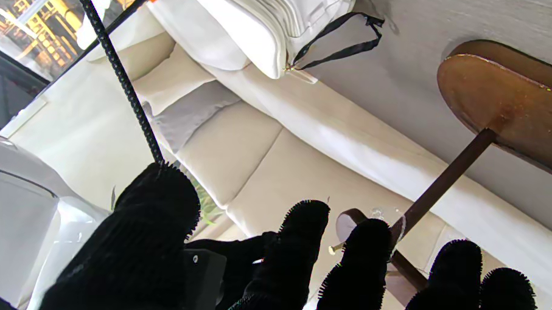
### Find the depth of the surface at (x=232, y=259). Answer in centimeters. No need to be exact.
About 29 centimeters.

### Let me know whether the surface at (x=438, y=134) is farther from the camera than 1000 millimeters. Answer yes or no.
No.

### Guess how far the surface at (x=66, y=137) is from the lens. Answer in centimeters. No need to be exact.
91 centimeters or so.

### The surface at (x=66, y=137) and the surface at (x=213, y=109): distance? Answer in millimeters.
Around 433 millimeters.

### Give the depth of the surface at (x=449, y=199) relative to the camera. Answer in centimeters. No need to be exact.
Somewhere near 45 centimeters.

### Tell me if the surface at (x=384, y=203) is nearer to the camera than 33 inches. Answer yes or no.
Yes.

